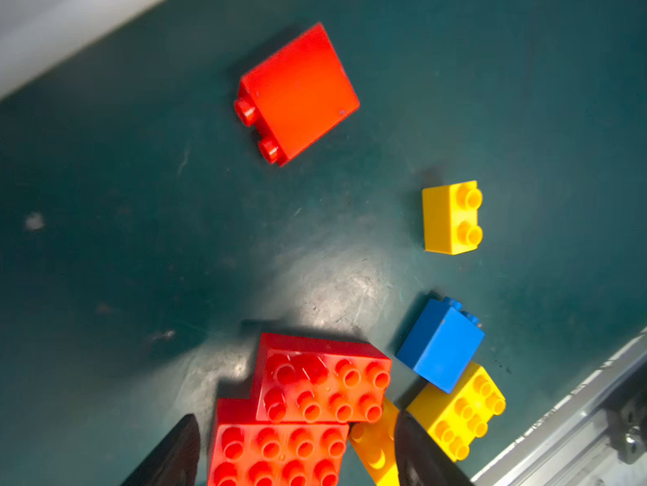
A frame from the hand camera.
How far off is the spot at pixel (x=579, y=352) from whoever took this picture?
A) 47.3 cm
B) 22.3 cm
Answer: B)
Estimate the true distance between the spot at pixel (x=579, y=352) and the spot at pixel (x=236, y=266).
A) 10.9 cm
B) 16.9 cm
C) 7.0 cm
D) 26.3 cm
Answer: D)
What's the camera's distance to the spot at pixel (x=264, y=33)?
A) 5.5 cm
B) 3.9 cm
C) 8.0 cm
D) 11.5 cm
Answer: D)
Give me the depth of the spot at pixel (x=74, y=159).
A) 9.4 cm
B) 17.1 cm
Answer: A)
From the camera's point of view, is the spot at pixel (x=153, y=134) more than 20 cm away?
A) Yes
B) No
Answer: B)
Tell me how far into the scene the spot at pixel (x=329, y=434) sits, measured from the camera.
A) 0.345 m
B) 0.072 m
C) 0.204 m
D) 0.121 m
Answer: D)
